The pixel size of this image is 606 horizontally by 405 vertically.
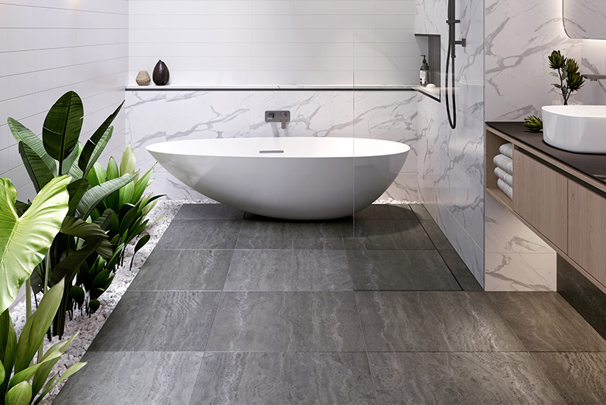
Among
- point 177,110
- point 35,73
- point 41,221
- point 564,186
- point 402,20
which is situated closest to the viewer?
point 41,221

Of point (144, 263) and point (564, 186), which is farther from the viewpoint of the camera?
point (144, 263)

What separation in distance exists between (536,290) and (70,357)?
100 inches

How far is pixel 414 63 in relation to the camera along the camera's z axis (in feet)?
11.6

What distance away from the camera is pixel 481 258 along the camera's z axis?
355 centimetres

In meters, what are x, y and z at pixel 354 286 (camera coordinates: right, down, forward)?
(0.31, 0.51, 3.66)

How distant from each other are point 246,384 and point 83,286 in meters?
1.41

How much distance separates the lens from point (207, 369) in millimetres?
2691

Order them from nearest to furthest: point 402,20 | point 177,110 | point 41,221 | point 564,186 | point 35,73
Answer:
point 41,221 → point 564,186 → point 402,20 → point 35,73 → point 177,110

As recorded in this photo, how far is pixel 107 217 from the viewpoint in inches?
121

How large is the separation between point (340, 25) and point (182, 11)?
1.53 m

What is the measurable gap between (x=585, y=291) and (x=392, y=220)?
1.14 meters

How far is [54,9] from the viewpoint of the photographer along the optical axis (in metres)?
4.03

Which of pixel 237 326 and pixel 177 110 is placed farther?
pixel 177 110

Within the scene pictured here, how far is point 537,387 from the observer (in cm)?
250

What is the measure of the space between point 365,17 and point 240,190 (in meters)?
1.74

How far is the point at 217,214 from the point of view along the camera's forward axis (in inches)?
211

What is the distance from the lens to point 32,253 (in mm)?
1780

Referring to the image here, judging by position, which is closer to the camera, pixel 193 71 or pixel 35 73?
pixel 35 73

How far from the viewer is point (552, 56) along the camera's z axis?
10.5 ft

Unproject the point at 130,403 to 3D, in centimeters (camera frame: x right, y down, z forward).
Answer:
(-69, 80, 242)

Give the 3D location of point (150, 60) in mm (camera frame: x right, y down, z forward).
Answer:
(-1498, -1390, 5969)

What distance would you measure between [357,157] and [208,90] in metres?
2.45
